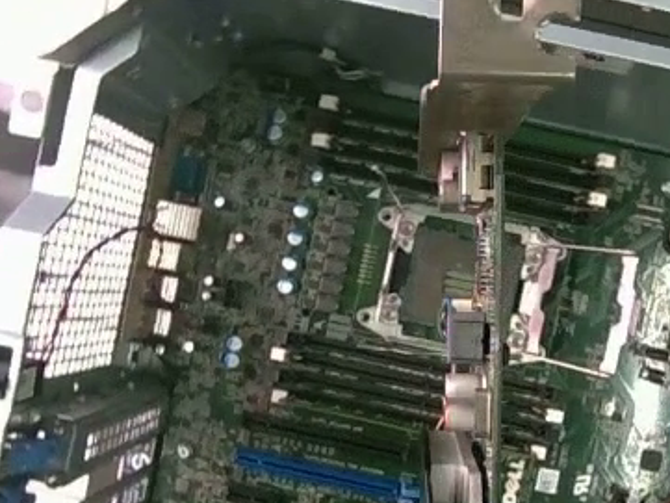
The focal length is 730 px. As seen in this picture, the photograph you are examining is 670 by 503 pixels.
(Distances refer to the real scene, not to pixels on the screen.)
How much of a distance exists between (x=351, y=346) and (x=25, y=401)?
0.169 m

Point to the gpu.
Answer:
[483, 401]

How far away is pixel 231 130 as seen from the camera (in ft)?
1.357

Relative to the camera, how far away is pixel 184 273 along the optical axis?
40.2 cm

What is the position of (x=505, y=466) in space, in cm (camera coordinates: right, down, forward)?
(9.2, 11.6, 38.0)

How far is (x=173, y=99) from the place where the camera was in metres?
0.347

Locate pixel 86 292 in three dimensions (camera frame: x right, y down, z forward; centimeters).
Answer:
(-10.8, 1.9, 33.5)

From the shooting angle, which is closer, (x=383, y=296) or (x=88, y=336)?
(x=88, y=336)

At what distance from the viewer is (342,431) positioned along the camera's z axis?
39.2cm

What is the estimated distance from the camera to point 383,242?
15.64 inches

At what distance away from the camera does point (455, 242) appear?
0.390m

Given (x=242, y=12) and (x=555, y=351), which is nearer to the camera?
(x=242, y=12)

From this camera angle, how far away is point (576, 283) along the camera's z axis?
380 millimetres

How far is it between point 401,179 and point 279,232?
2.85 inches

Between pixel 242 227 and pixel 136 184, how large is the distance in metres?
0.065

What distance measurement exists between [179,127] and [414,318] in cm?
15.6

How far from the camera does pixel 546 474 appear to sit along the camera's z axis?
376mm

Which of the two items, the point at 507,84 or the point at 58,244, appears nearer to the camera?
the point at 507,84
